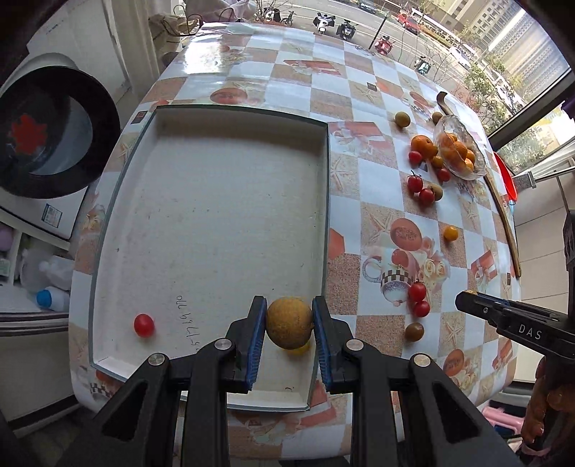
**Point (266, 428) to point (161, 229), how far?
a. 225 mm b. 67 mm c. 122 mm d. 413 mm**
a

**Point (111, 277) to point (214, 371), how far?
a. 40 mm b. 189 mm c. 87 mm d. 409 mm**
b

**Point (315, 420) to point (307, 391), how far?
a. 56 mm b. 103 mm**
a

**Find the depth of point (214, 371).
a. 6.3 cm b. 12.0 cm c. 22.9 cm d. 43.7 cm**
a

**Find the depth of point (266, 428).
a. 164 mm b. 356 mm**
a

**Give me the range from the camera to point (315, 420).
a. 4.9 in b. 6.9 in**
b

